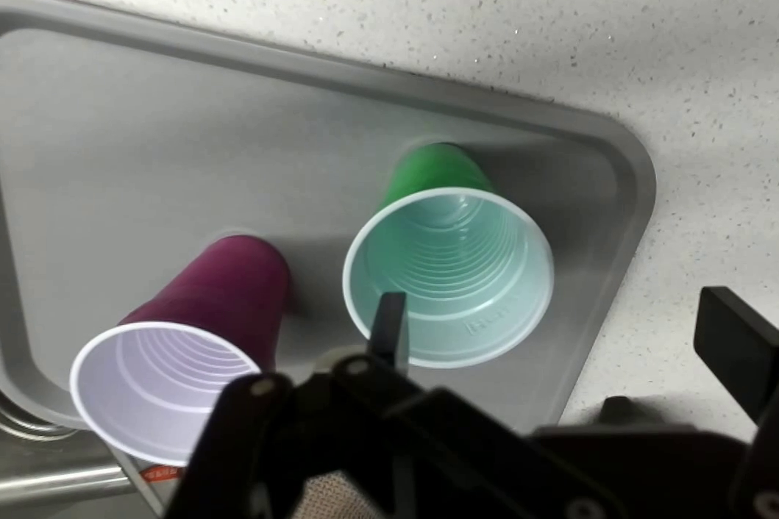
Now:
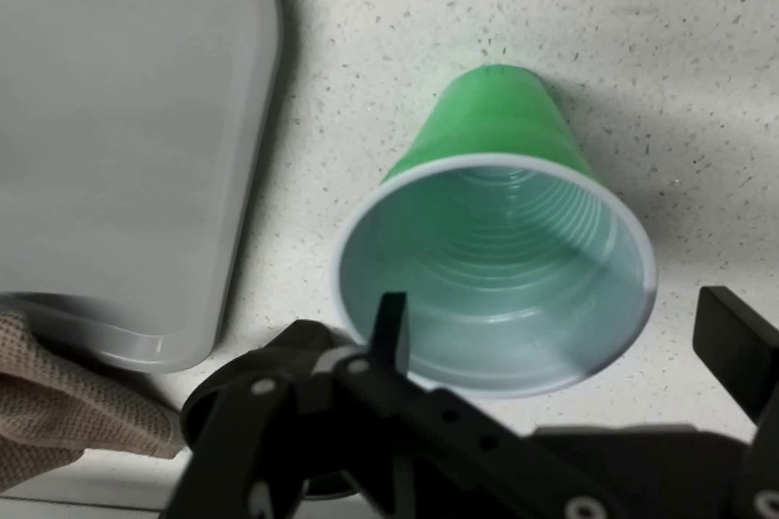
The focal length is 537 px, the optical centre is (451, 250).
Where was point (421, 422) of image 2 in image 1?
on the gripper
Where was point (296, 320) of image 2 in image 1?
[607, 398]
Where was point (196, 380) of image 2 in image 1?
hidden
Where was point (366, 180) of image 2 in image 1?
[677, 283]
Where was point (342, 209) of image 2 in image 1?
[655, 307]
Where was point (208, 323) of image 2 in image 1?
[554, 413]
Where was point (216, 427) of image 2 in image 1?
on the gripper
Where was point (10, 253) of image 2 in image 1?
hidden
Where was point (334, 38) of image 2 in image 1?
[668, 199]
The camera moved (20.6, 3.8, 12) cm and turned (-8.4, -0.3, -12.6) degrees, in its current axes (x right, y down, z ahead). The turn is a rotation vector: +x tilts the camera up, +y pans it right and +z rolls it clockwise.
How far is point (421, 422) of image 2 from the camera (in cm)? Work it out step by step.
Match in image 1: it moves with the camera, so can't triangulate
Depth: about 8.9 cm
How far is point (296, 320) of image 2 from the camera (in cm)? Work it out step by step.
Match in image 1: (607, 398)
Lens distortion: small
Corrected for the turn = (607, 398) rotated by (8.4, 0.3, 12.6) degrees = (578, 346)
Parallax in x = 578 - 296 = 282 px
Pixels from centre = 578 - 451 = 127 px
Depth = (focal length * move right - pixels from centre * move ahead) / parallax = (537 * 20.6 - 127 * 12) / 282 = (11062.2 - 1524) / 282 = 9538.2 / 282 = 33.8 cm
